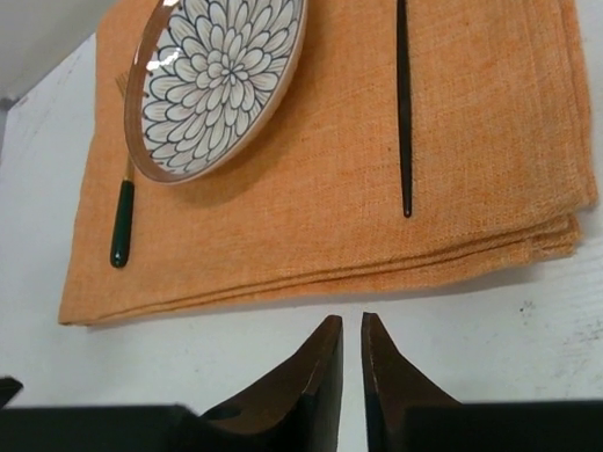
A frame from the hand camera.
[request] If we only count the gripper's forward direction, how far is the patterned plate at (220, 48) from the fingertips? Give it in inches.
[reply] 12 inches
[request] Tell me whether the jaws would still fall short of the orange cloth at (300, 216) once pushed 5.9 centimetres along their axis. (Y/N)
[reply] Y
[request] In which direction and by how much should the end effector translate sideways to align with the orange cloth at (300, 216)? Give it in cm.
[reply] 4 centimetres to the left
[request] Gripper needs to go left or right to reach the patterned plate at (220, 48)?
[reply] left
